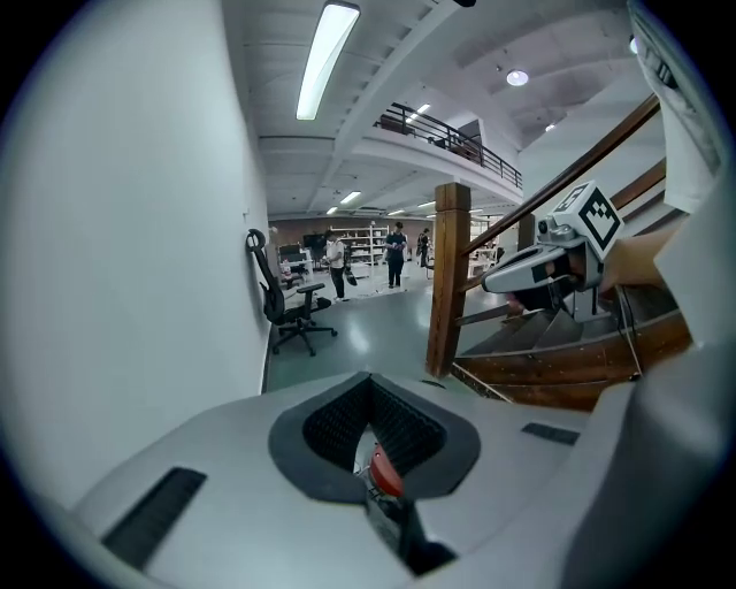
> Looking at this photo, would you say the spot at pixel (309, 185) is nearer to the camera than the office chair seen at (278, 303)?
No
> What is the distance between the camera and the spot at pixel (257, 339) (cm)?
120.7 cm
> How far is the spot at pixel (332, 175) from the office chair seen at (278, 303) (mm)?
3145 mm
